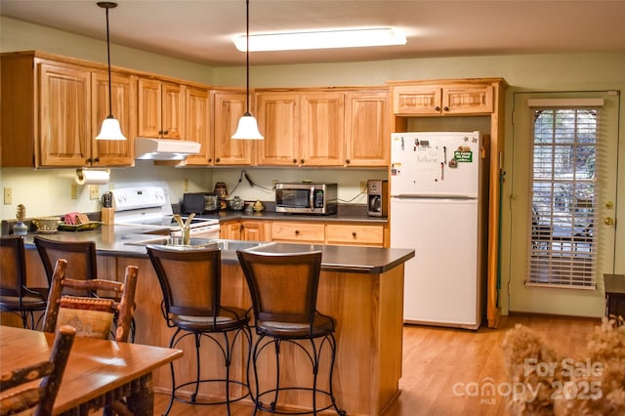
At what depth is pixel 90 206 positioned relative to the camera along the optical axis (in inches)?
216

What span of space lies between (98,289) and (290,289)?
931mm

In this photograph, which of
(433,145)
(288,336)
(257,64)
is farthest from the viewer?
(257,64)

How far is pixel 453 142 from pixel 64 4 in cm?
306

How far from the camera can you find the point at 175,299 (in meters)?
3.59

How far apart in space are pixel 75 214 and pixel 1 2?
5.10ft

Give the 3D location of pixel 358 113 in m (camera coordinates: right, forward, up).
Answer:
(0.41, 6.22, 0.84)

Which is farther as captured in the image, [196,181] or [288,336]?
[196,181]

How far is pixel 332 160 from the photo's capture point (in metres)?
6.33

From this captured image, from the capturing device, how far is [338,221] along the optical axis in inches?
241

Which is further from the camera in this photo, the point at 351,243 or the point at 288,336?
the point at 351,243

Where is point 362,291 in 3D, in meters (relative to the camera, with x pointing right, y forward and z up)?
(0.26, 3.65, -0.44)

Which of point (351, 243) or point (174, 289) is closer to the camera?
point (174, 289)

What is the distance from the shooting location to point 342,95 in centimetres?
627

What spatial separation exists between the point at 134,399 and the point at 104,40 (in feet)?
12.4

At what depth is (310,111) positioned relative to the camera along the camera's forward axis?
6.37 meters

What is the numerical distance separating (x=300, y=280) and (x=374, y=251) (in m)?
0.82

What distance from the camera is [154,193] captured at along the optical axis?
618 cm

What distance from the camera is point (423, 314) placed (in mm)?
5754

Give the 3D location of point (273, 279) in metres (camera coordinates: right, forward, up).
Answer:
(-0.19, 3.39, -0.35)

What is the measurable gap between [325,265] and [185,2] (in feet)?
6.15

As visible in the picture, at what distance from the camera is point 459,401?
4004 millimetres

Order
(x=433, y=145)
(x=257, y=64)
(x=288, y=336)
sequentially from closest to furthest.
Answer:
(x=288, y=336) < (x=433, y=145) < (x=257, y=64)
